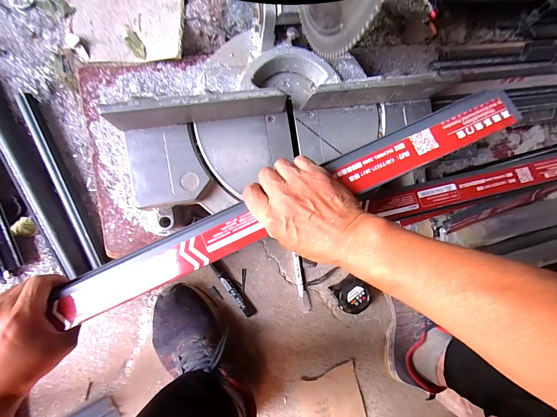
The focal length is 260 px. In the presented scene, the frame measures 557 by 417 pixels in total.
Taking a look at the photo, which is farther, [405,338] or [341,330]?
[341,330]

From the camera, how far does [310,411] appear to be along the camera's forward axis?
52.1 centimetres

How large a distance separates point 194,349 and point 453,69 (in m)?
0.691

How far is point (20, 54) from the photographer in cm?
42.1

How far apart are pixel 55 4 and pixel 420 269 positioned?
0.647m

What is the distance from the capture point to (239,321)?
48.9cm

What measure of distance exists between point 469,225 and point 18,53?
0.860 meters

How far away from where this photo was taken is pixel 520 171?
0.453 m

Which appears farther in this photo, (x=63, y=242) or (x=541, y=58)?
(x=541, y=58)

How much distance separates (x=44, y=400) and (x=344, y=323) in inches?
21.19

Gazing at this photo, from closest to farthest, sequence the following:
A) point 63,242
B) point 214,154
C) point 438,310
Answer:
point 438,310 → point 214,154 → point 63,242

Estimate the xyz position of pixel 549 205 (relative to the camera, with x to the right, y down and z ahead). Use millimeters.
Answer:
(596, -6, 580)

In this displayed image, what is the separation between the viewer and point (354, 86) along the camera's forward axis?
0.346 meters

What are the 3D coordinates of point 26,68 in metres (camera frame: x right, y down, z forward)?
(-0.403, -0.224, 0.423)

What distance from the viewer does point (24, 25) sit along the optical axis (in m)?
0.422

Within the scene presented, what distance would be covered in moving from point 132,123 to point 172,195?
10.5 centimetres

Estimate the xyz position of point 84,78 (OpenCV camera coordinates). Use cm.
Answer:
(-30.9, -20.7, 42.0)

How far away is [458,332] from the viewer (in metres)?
0.212

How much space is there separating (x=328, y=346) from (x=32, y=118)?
0.656 metres

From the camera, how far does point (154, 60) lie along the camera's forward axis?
1.432 feet

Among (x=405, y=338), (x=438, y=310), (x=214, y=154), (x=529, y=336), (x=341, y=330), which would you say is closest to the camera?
(x=529, y=336)

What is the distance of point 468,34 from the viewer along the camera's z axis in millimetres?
562

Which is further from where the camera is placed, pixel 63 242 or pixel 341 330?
pixel 341 330
